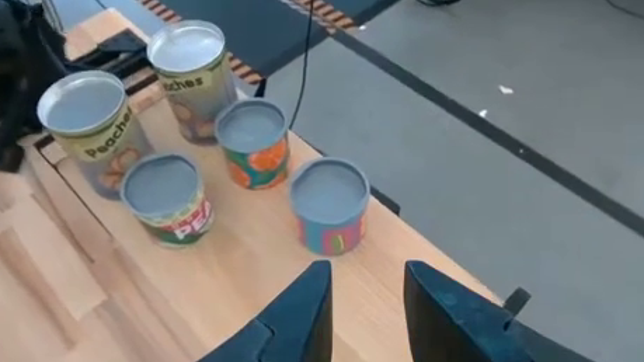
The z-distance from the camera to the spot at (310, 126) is 1.8 meters.
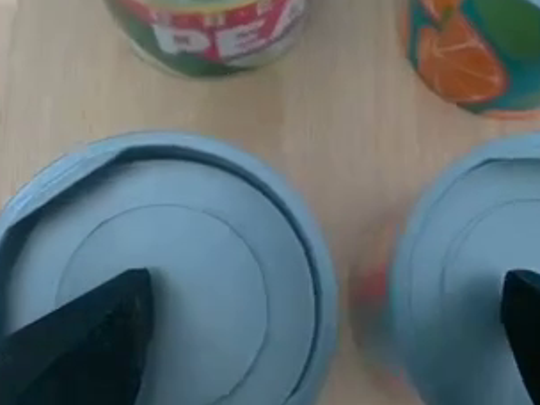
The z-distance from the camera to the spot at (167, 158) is 0.1 meters.
